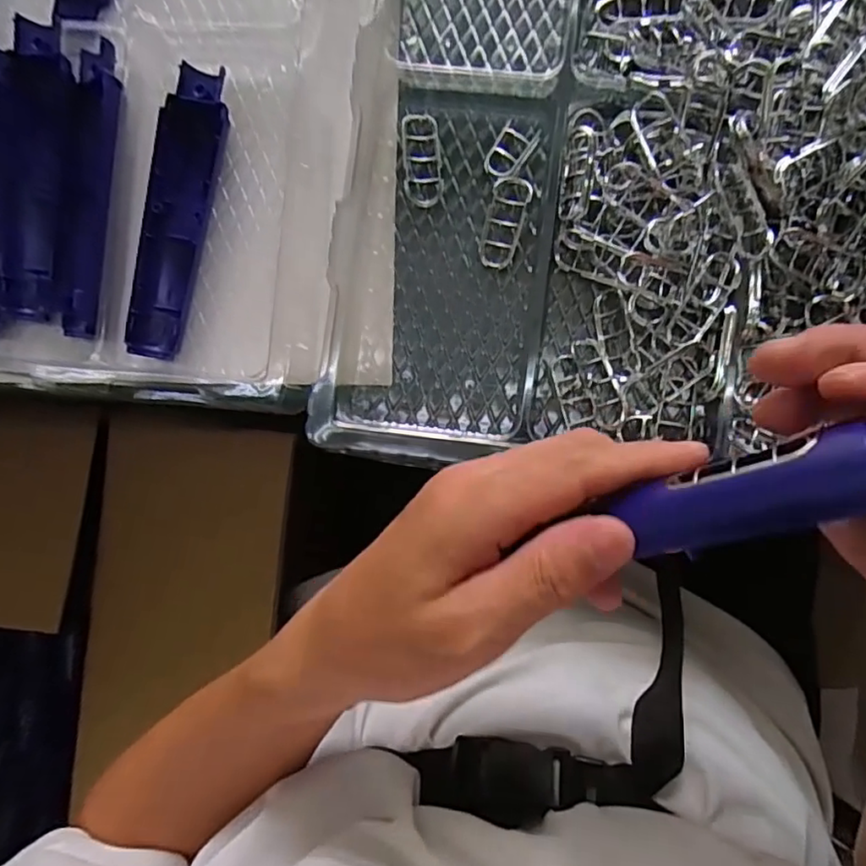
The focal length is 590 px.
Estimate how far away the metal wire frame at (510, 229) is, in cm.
34.0
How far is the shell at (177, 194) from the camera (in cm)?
34.8
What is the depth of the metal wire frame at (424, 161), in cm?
34.2
